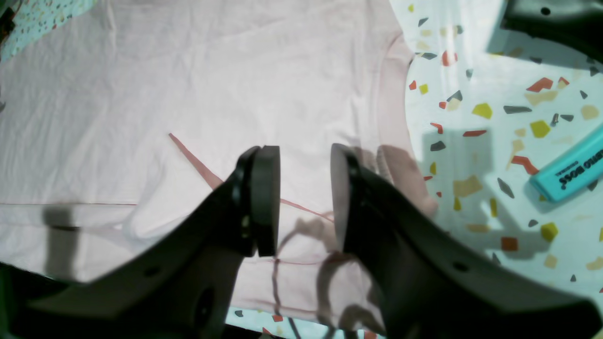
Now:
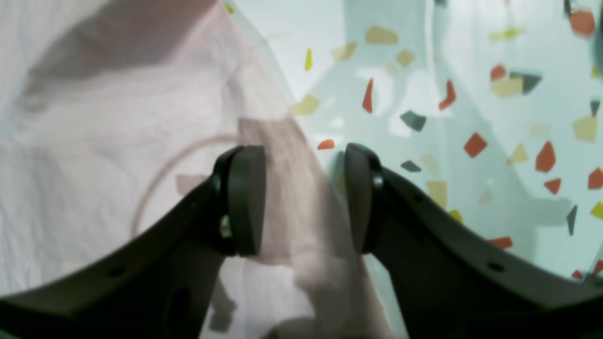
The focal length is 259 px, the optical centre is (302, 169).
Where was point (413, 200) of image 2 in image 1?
on the gripper
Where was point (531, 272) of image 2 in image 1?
on the gripper
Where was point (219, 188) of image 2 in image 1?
on the gripper
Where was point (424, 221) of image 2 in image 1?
on the gripper
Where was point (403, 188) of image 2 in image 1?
on the gripper
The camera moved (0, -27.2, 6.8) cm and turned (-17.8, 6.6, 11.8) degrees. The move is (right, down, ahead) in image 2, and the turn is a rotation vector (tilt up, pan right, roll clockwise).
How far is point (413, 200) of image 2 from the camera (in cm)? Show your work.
In image 1: it moves with the camera, so can't triangulate
Depth by eye ~ 7.7 cm
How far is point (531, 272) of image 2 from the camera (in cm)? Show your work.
In image 1: it moves with the camera, so can't triangulate
Depth by eye ~ 5.1 cm
